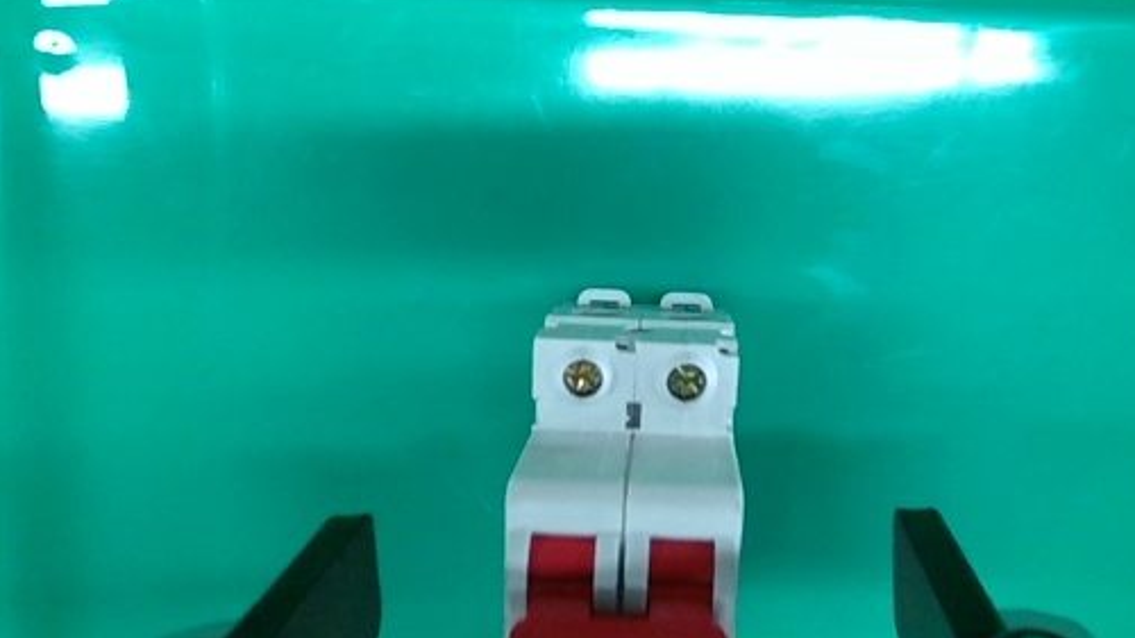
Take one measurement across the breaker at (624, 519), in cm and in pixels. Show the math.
True span ≈ 3.7 cm
Opposite edges: (506, 517), (740, 522)
Apparent span = √((740 - 506)² + (522 - 517)²) = 234 px
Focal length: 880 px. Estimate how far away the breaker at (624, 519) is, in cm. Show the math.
Distance = focal length · true span / apparent span = 880 · 3.7 / 234 = 13.9 cm
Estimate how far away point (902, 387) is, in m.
0.20
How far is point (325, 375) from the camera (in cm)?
19.6
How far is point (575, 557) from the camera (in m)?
0.14
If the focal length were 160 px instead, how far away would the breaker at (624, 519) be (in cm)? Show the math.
Distance = focal length · true span / apparent span = 160 · 3.7 / 234 = 2.5 cm
